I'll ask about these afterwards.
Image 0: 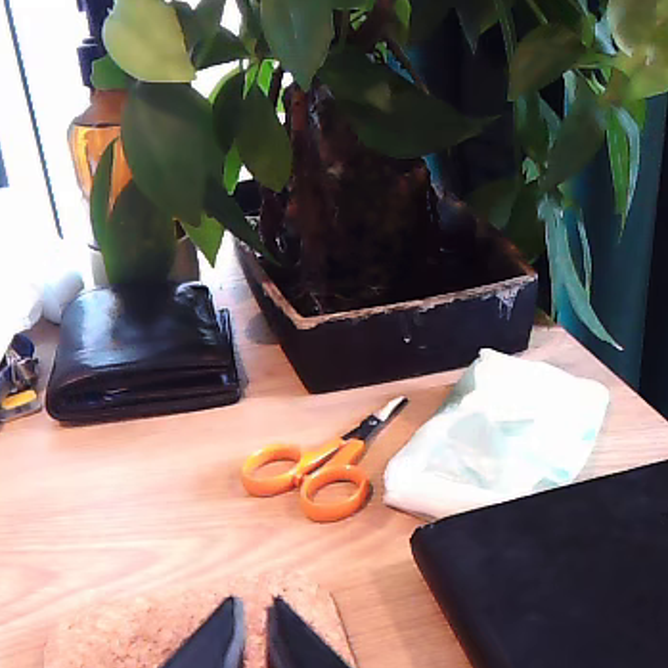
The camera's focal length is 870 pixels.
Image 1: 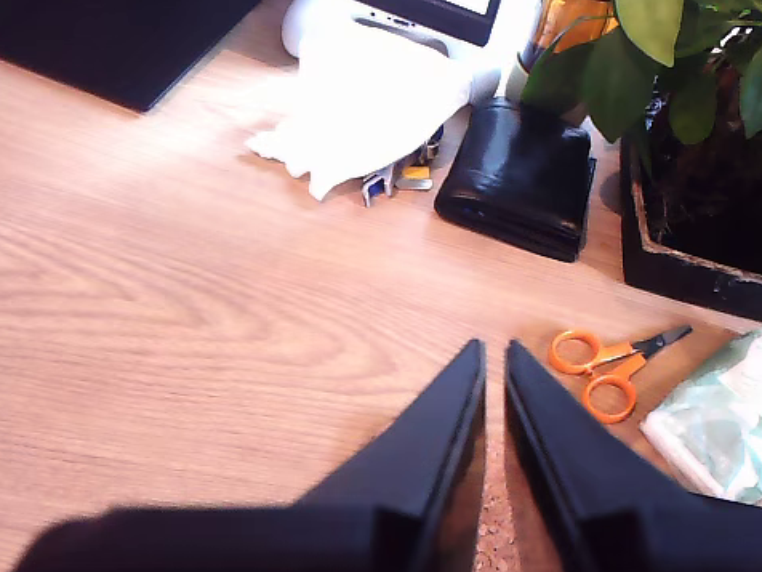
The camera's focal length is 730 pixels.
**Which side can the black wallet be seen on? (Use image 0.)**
left

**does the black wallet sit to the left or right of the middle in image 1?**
right

